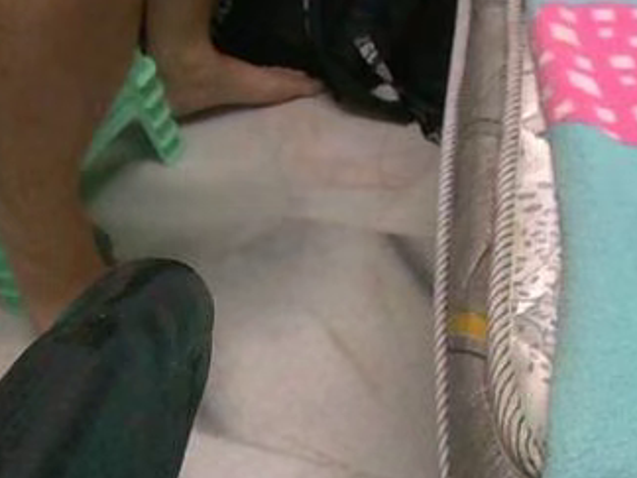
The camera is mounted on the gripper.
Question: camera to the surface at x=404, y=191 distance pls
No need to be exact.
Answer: 0.97 m.

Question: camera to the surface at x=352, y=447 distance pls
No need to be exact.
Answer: 0.74 m.

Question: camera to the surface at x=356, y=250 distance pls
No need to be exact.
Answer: 0.91 m.

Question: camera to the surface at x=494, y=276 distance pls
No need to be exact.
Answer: 0.33 m.

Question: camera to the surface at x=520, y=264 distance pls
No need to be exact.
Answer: 0.33 m.

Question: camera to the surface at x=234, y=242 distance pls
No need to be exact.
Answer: 0.94 m.

